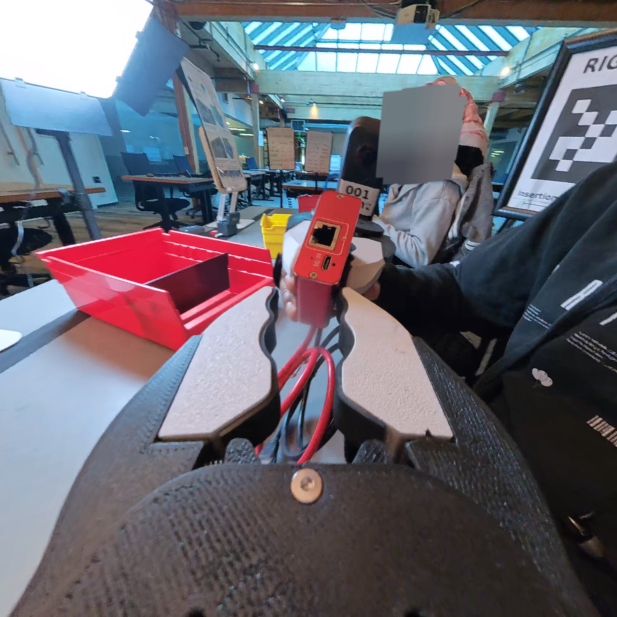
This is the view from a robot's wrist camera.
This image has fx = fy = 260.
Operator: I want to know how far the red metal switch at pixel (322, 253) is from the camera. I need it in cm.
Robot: 13.1
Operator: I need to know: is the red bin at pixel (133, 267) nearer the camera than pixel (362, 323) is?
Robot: No.
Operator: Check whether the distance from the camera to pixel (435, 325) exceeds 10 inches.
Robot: Yes.
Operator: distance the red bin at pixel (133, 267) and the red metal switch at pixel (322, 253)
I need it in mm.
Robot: 531
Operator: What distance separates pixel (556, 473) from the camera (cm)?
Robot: 20.1
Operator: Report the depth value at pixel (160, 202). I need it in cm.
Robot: 310.3
